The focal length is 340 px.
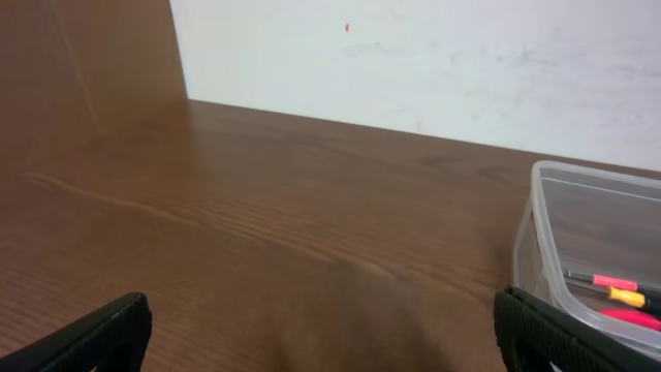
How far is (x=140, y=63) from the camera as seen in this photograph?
56.7 cm

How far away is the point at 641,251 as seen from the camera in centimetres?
34.3

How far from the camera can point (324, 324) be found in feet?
0.884

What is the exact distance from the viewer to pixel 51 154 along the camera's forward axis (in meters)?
0.467

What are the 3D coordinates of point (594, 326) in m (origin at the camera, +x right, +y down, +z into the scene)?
(0.139, 0.074, 0.176)

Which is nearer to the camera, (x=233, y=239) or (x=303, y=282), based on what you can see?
(x=303, y=282)

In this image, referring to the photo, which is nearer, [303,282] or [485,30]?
[303,282]

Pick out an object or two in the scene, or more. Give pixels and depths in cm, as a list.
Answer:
- white wall [465, 62]: 50.4 cm

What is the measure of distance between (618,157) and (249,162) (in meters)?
0.566

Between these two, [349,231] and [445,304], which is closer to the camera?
[445,304]

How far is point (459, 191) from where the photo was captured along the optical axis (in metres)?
0.443

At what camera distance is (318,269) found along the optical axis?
0.319m

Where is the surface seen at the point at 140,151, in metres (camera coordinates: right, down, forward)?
(-0.287, -0.053, 0.499)

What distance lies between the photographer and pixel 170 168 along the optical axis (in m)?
0.462

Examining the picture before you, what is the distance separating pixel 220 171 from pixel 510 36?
17.65 inches

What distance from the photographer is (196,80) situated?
2.175 ft

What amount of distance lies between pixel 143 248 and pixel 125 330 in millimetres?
296

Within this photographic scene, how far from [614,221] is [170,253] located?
16.49 inches
